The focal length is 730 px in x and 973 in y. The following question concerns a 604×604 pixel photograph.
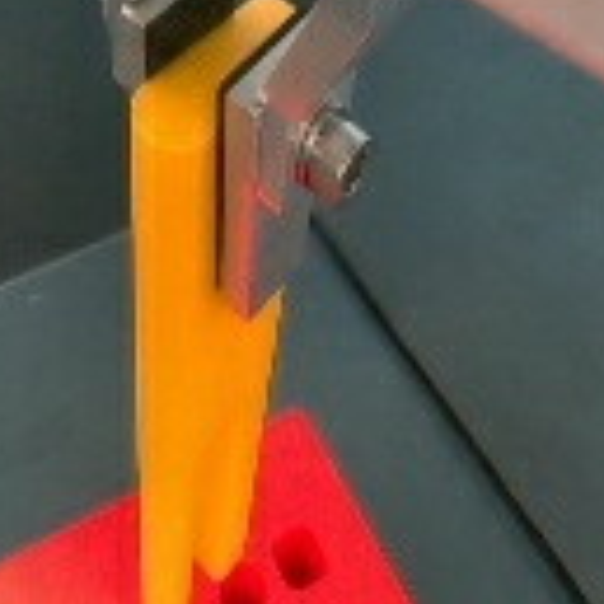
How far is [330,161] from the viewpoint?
12.1cm

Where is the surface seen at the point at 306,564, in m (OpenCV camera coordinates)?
(0.002, 0.079, 0.291)

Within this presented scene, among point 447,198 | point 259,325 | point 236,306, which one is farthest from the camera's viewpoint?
point 447,198

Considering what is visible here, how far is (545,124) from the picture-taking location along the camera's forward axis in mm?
388

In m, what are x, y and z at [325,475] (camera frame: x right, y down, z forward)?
(0.009, 0.053, 0.302)

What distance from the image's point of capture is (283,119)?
122 millimetres

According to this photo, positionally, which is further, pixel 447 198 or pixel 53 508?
pixel 447 198

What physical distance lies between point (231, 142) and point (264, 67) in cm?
1.2

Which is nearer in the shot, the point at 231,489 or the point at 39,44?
the point at 231,489

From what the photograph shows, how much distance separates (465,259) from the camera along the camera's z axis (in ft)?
1.311

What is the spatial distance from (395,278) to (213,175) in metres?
0.292

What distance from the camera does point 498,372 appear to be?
38.2 cm

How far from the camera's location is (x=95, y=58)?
373mm

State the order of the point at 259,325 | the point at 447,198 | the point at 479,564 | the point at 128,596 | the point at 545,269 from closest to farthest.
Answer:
the point at 259,325 < the point at 128,596 < the point at 479,564 < the point at 545,269 < the point at 447,198

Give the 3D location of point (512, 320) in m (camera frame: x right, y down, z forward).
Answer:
(0.102, 0.008, 0.382)

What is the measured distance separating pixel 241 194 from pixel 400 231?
11.60 inches

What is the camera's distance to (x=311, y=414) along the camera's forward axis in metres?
0.380

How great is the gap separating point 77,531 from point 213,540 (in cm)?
7.1

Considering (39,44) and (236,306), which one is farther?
(39,44)

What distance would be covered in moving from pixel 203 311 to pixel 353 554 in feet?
0.505

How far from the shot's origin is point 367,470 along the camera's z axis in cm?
36.8

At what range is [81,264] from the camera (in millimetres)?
406

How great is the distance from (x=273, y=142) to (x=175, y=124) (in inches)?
0.68
